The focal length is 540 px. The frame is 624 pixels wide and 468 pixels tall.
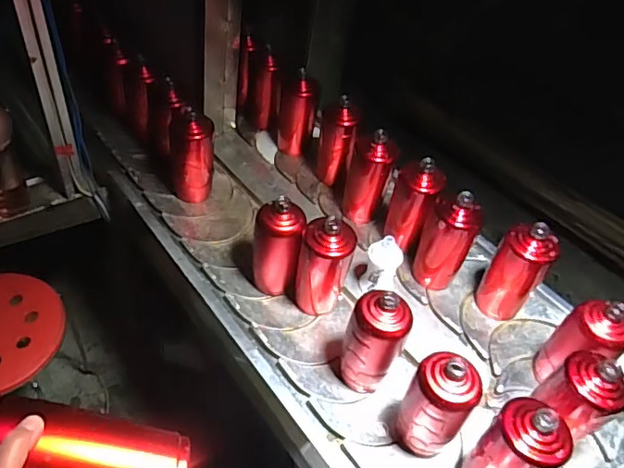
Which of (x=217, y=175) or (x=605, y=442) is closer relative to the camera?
(x=605, y=442)

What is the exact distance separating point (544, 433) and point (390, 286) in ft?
1.17

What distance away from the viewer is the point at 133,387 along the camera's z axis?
1.60m

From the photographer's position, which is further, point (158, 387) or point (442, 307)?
point (158, 387)

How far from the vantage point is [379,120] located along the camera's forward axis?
2597 mm

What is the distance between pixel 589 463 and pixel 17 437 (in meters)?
0.77

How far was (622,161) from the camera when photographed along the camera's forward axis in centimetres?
191.6

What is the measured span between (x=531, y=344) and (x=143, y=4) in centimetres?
110.5

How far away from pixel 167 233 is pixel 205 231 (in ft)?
0.25

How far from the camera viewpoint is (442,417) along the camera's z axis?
696 mm

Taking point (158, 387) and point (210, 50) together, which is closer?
point (210, 50)

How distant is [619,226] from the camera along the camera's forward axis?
1981 mm

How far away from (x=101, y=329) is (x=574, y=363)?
4.143 feet

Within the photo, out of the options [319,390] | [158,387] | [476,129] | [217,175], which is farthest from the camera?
[476,129]

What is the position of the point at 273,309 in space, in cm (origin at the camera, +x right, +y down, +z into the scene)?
(-6.7, 12.9, 93.2)

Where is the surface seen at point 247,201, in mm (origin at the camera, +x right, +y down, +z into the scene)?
(-134, -68, 1110)

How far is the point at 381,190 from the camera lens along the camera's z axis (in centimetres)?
105.1

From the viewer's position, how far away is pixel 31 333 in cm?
115.0

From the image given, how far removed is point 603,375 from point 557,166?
5.245 feet

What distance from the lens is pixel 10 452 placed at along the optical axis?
397mm

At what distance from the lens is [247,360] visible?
0.85 meters

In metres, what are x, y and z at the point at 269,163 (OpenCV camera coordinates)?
(-0.092, -0.155, 1.167)

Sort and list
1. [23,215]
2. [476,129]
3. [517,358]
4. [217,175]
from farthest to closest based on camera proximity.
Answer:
[476,129]
[217,175]
[23,215]
[517,358]
